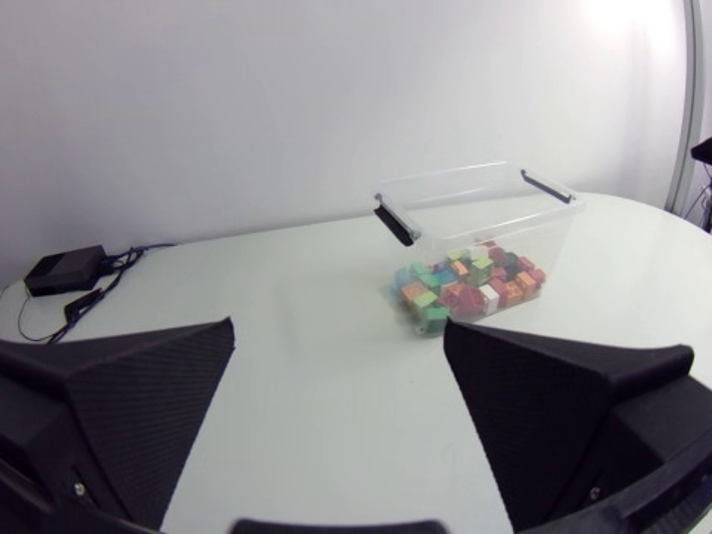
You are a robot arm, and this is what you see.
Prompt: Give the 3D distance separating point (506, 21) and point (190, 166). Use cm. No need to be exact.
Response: 80 cm

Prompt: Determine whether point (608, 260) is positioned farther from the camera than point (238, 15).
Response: yes

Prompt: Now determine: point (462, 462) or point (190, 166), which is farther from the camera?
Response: point (190, 166)

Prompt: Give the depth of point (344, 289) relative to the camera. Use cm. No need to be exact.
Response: 57 cm

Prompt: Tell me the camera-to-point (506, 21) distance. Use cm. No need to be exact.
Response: 57 cm

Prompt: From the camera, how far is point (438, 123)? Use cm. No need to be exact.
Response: 69 cm

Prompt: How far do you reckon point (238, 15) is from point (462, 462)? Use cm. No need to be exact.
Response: 79 cm

